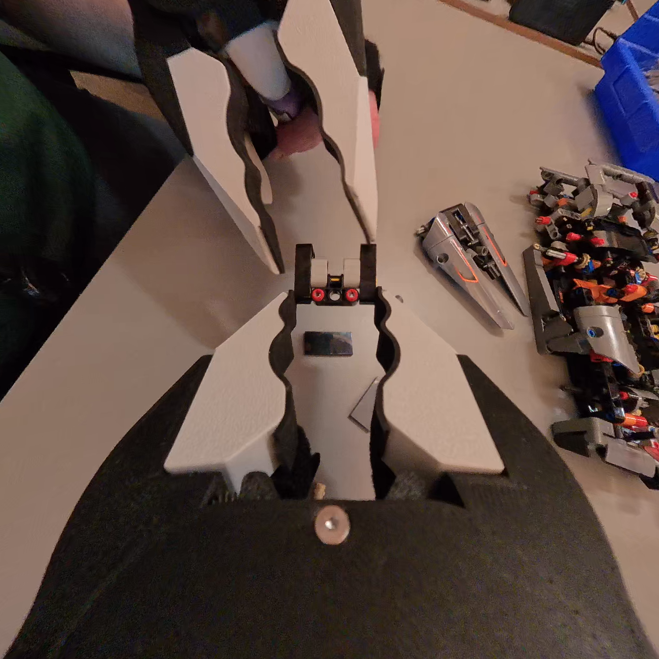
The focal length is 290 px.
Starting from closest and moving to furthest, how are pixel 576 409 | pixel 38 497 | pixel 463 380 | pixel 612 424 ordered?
pixel 463 380 → pixel 38 497 → pixel 612 424 → pixel 576 409

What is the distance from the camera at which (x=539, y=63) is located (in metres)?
0.424

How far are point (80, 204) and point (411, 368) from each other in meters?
0.266

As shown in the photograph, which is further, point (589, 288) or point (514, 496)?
point (589, 288)

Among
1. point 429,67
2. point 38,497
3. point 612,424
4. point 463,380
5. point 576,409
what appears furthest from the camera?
point 429,67

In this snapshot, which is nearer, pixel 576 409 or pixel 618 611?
pixel 618 611

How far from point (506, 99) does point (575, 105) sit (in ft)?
0.390

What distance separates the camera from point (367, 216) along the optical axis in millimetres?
130

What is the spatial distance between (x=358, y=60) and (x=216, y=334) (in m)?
0.157

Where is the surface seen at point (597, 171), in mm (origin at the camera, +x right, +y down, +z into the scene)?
(226, -134, 242)

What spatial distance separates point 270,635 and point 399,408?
48mm

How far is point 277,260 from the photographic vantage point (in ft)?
0.466

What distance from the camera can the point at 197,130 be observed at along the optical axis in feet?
0.427

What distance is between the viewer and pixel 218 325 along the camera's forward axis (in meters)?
0.191

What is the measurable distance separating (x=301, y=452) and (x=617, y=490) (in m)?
0.215

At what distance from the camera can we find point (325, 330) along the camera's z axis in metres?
0.203

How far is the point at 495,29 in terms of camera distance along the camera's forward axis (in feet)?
1.440

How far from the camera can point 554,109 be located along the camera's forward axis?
380 mm

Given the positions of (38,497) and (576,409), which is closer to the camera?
(38,497)

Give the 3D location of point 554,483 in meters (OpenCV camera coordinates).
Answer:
(0.045, 0.031, 0.060)

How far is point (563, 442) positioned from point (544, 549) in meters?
0.188

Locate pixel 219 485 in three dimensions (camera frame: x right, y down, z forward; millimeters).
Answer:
(-23, 32, 62)

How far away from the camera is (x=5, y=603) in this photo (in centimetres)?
13.0
